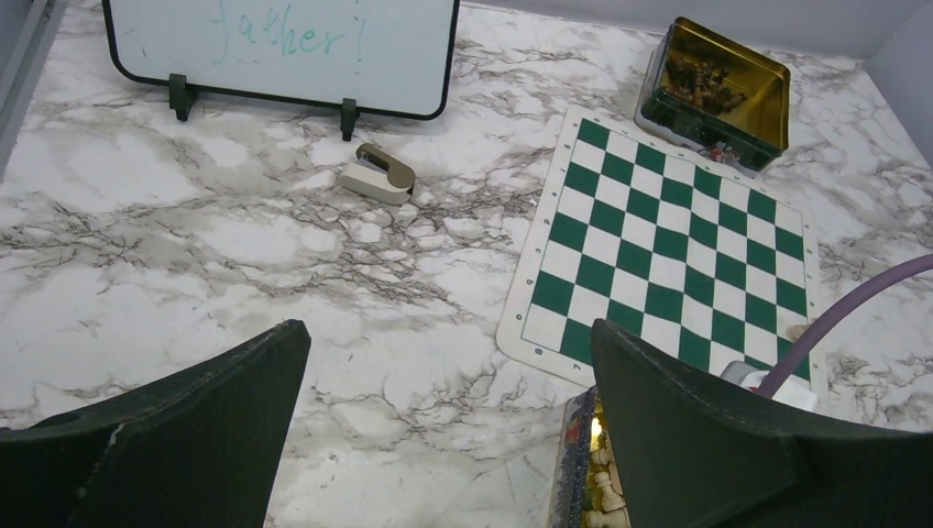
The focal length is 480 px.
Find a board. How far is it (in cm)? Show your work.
Pixel: (309, 52)
Edge pixels: (112, 59), (451, 59)
Apparent size = 451 − 112 = 339 px
True size ≈ 30.0 cm
Depth = focal length × true size ÷ apparent size = 480 × 30.0 ÷ 339 = 42.5 cm
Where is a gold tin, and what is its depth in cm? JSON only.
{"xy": [749, 145], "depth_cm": 54.9}
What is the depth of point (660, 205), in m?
0.531
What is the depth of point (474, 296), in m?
0.429
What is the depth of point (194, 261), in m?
0.386
